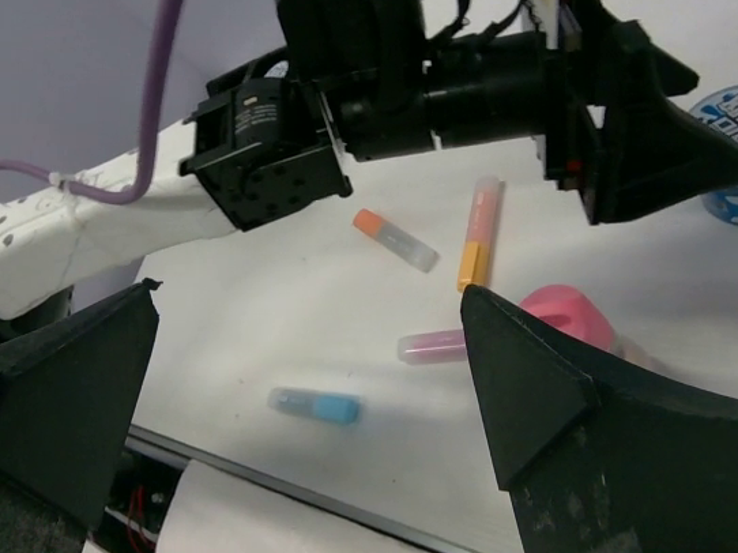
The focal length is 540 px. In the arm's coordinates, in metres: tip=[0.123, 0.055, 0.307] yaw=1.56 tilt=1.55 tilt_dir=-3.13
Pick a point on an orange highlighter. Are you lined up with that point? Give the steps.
Orange highlighter: at (486, 198)
Where the gripper would land, going straight down: (642, 486)
Gap right in the picture ~ -0.050 m
Gap up in the picture ~ 0.251 m
Picture right, in the arm's axes = (cos(yaw), sin(yaw)) = (cos(1.56), sin(1.56)) = (0.011, 1.000)
Picture up, in the arm's axes = (-sin(yaw), cos(yaw)) = (-1.000, 0.011)
Move = gap right * picture right + gap up * picture up = -0.050 * (0.011, 1.000) + 0.251 * (-1.000, 0.011) = (-0.252, -0.047) m
New position = tip + move = (0.123, 0.055) + (-0.252, -0.047) = (-0.129, 0.008) m
Length of the move = sqrt((-0.252)**2 + (-0.047)**2) = 0.256 m
Lined up (within 0.02 m)? 0.256 >= 0.02, so no
